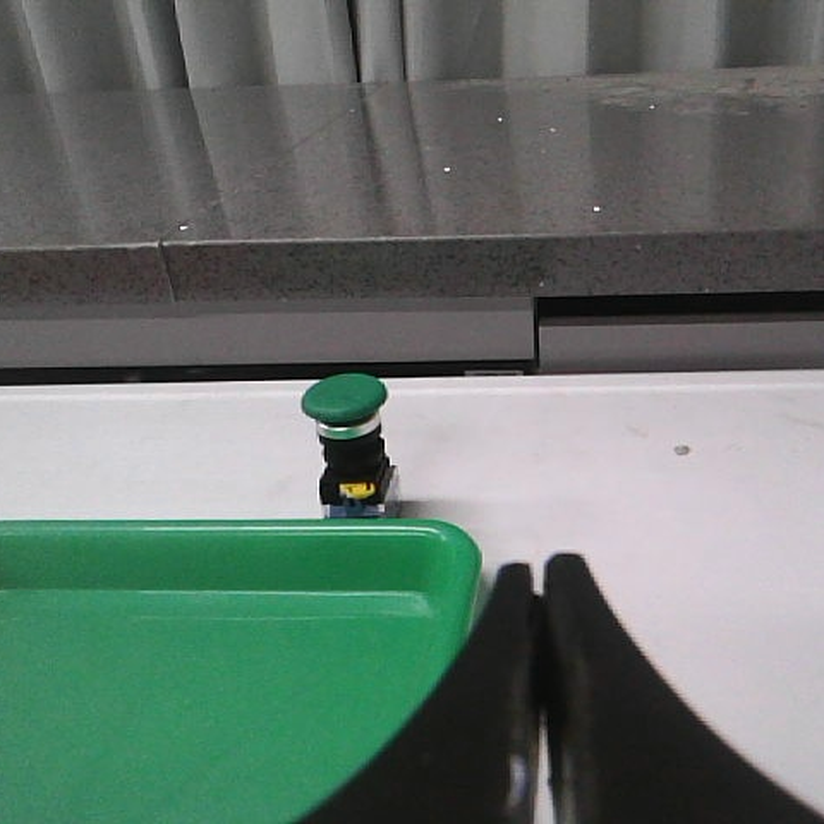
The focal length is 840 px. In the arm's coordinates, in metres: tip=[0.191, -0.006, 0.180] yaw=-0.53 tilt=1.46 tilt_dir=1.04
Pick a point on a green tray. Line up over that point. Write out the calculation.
Green tray: at (205, 670)
Going straight down, the gripper lands: below the image
Gap right in the image ~ -0.143 m
Gap up in the image ~ 0.164 m
Image right, in the arm's axes = (cos(yaw), sin(yaw)) = (cos(-0.53), sin(-0.53)) = (0.863, -0.506)
Image up, in the arm's axes = (-sin(yaw), cos(yaw)) = (0.506, 0.863)
Move = gap right * image right + gap up * image up = -0.143 * (0.863, -0.506) + 0.164 * (0.506, 0.863) = (-0.040, 0.214) m
Goal = tip + move = (0.191, -0.006) + (-0.040, 0.214) = (0.151, 0.208) m
Distance to move = sqrt((-0.040)**2 + 0.214**2) = 0.218 m
Lined up already (within 0.02 m)? 0.218 >= 0.02, so no
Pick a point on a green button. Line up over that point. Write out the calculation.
Green button: at (342, 399)
Going straight down, the gripper lands: below the image
Gap right in the image ~ -0.094 m
Gap up in the image ~ 0.245 m
Image right, in the arm's axes = (cos(yaw), sin(yaw)) = (cos(-0.53), sin(-0.53)) = (0.863, -0.506)
Image up, in the arm's axes = (-sin(yaw), cos(yaw)) = (0.506, 0.863)
Move = gap right * image right + gap up * image up = -0.094 * (0.863, -0.506) + 0.245 * (0.506, 0.863) = (0.043, 0.259) m
Goal = tip + move = (0.191, -0.006) + (0.043, 0.259) = (0.234, 0.253) m
Distance to move = sqrt(0.043**2 + 0.259**2) = 0.263 m
Lined up already (within 0.02 m)? 0.263 >= 0.02, so no
